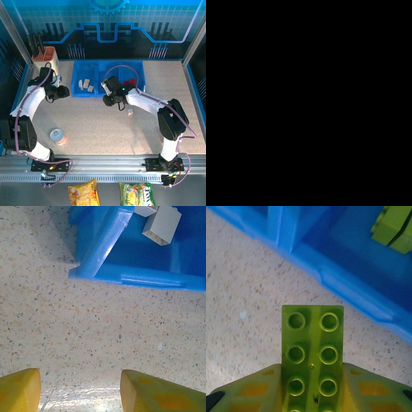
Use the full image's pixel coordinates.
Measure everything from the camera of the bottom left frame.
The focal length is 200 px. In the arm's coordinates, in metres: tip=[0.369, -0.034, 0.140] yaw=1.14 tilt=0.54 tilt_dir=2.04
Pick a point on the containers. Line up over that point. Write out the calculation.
Containers: at (104, 243)
Spot straight below the gripper: (38, 332)
Gap right in the picture ≈ 0.029 m
Gap up in the picture ≈ 0.072 m
Picture right, in the arm's axes = (cos(yaw), sin(yaw)) = (cos(1.14), sin(1.14)) = (0.418, 0.909)
Picture up, in the arm's axes = (-sin(yaw), cos(yaw)) = (-0.909, 0.418)
Move = gap right × picture right + gap up × picture up = 0.029 × (0.418, 0.909) + 0.072 × (-0.909, 0.418) = (-0.053, 0.056) m
Goal = tip + move = (0.369, -0.034) + (-0.053, 0.056) = (0.316, 0.022) m
Length of the move = √((-0.053)² + 0.056²) = 0.077 m
Lined up before moving (within 0.02 m)? 0.077 ≥ 0.02, so no
